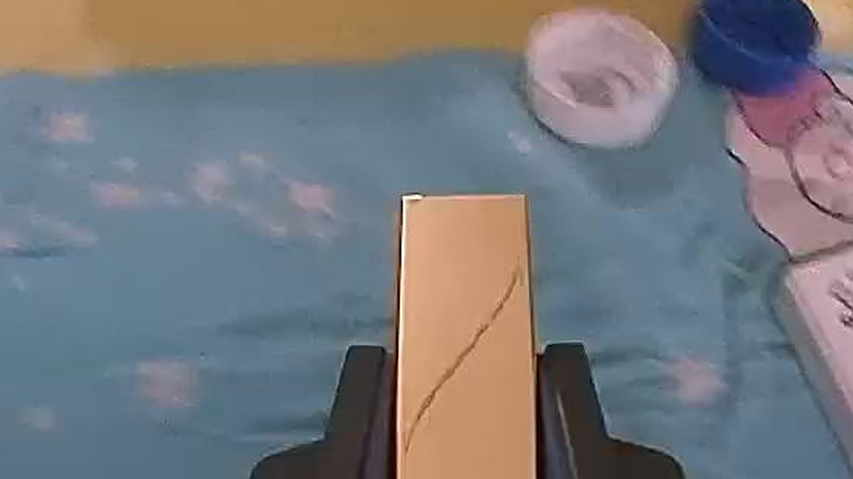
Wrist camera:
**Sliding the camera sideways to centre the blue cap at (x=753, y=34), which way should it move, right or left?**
right

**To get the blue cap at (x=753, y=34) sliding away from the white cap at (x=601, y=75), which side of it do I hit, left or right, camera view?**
left

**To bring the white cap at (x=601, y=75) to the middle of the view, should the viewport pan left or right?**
right

